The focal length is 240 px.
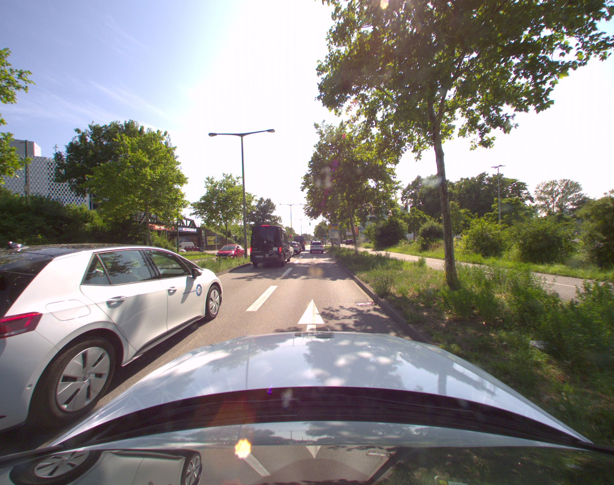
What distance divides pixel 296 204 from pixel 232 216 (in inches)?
877

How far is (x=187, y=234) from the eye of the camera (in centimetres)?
6890

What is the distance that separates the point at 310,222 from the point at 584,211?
157 feet

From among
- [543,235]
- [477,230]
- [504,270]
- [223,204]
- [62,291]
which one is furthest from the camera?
[223,204]

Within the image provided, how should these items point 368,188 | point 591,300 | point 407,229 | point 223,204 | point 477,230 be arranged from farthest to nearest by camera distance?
point 407,229
point 223,204
point 368,188
point 477,230
point 591,300

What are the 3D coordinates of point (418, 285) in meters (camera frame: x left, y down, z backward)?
(-2.99, 1.15, -6.47)

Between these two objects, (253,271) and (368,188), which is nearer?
(253,271)

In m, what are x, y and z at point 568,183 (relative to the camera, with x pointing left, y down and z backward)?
(-81.88, -18.24, -74.12)

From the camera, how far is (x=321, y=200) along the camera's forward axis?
35.6 m

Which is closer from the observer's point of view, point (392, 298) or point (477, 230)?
point (392, 298)

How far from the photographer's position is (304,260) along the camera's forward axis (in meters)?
20.5

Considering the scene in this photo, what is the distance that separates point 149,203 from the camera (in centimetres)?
2138

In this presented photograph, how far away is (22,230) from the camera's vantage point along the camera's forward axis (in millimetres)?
23486

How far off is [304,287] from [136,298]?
5756 mm

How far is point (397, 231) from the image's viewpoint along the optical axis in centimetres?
3566

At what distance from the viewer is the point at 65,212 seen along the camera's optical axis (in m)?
29.0

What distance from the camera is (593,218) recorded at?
864cm

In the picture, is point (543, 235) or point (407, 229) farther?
point (407, 229)

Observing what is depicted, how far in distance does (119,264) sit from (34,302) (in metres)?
1.18

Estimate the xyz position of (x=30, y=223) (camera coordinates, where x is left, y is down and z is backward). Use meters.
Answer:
(27.47, -1.88, -24.56)

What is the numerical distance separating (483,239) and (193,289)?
18.4 metres

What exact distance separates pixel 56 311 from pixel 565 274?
45.2ft

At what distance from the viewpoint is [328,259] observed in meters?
20.6
